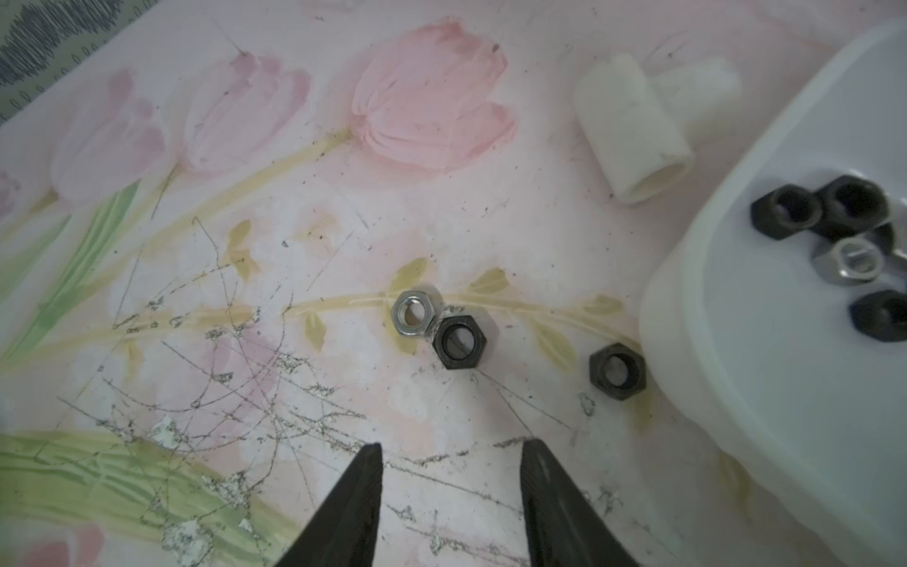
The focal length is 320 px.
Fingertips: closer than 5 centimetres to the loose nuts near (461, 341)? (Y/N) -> N
